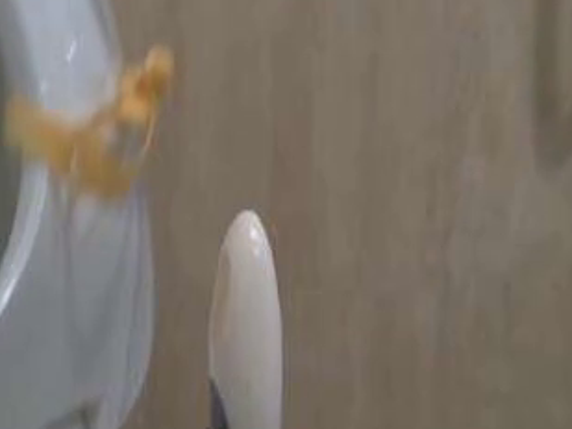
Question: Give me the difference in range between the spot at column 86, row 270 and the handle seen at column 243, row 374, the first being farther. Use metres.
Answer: 0.116 m

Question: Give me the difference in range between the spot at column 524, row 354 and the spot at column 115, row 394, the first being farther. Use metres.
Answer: 0.215 m

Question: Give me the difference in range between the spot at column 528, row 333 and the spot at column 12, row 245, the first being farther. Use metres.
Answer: 0.284 m

